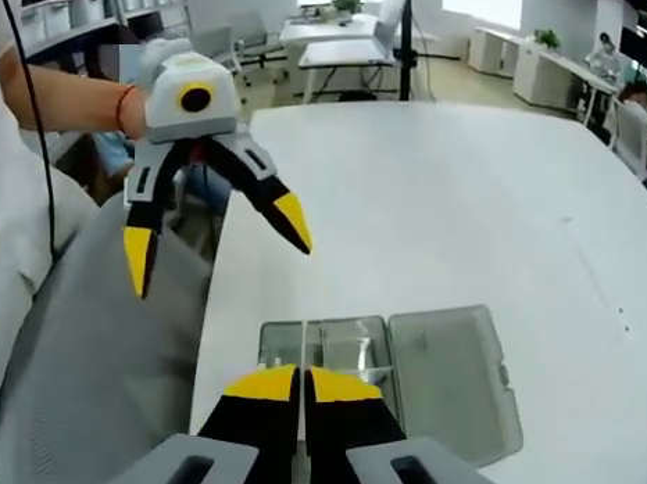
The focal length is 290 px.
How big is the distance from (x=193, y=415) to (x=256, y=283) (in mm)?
175

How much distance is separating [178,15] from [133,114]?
136.23 inches

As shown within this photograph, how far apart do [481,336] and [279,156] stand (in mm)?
462

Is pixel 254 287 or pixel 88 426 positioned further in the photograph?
pixel 254 287

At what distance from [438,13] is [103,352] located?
5.280m

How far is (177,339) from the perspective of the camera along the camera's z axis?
298mm

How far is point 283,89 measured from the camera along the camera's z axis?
2840 millimetres

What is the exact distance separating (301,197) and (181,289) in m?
0.232

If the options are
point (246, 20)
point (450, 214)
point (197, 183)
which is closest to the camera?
point (450, 214)

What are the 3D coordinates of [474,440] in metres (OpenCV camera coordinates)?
(0.139, 0.178, 0.194)

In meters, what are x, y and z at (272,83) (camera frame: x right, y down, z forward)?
(-0.559, -1.824, 2.998)

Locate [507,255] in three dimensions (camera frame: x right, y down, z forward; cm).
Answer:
(26.3, 2.1, 36.0)

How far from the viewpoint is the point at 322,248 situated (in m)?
0.386

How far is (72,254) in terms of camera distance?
203 mm

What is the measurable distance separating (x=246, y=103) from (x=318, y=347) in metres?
2.870

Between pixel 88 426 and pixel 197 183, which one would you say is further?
pixel 197 183

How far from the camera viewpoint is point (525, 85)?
263.9cm

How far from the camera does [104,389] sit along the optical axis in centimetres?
19.4

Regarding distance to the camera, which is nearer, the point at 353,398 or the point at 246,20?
the point at 353,398

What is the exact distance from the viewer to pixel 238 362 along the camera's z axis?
0.927 ft

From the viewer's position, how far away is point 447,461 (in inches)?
1.91

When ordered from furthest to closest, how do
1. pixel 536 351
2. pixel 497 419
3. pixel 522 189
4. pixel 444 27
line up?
pixel 444 27, pixel 522 189, pixel 536 351, pixel 497 419

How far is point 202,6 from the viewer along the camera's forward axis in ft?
9.393
